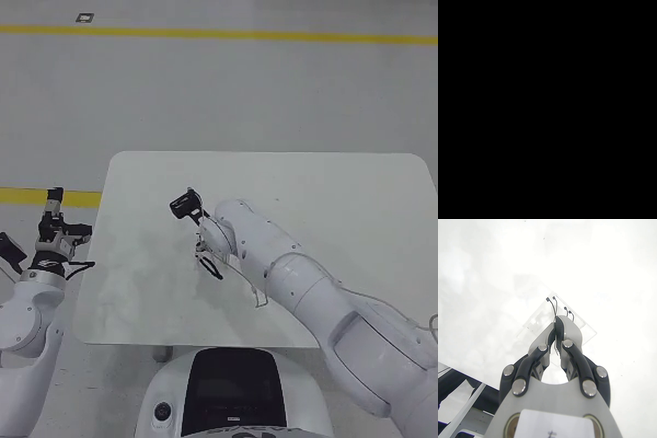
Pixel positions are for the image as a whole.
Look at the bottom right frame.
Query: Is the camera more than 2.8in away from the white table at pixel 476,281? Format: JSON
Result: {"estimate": true}
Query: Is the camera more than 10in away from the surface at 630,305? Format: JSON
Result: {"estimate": false}
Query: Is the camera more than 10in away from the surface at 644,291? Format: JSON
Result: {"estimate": false}
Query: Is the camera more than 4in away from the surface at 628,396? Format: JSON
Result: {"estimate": true}
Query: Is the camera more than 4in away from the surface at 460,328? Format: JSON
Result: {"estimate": true}
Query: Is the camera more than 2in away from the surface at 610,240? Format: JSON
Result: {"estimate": true}
